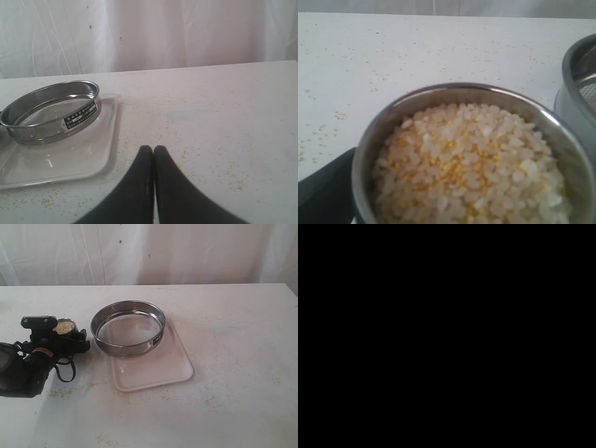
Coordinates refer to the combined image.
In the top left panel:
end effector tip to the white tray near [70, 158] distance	0.33 meters
